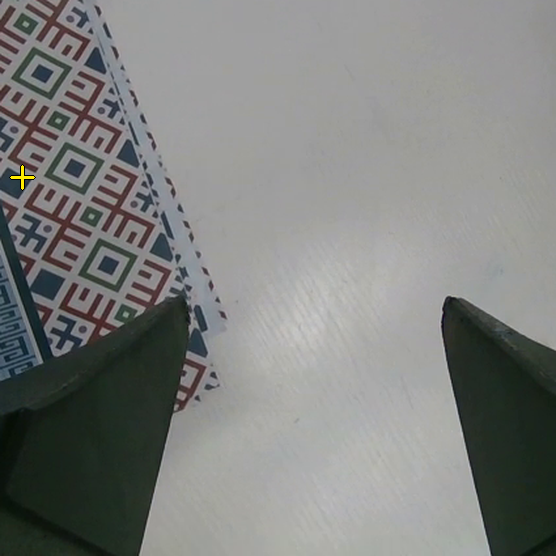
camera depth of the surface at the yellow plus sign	29.5 cm.
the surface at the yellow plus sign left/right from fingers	Left: 17.0 cm.
